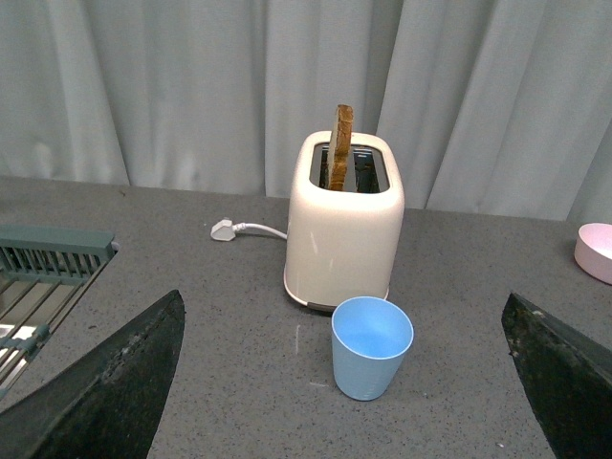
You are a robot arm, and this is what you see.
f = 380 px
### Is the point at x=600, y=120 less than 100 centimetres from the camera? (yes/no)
yes

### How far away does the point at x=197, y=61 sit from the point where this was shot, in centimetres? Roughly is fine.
Depth: 61 centimetres.

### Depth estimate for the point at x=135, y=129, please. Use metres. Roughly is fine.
Close to 0.69 metres.

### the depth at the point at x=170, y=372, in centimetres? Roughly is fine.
About 9 centimetres from the camera.

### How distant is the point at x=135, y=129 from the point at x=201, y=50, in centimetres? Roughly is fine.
approx 20 centimetres

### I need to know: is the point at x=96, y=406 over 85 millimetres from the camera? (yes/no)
no

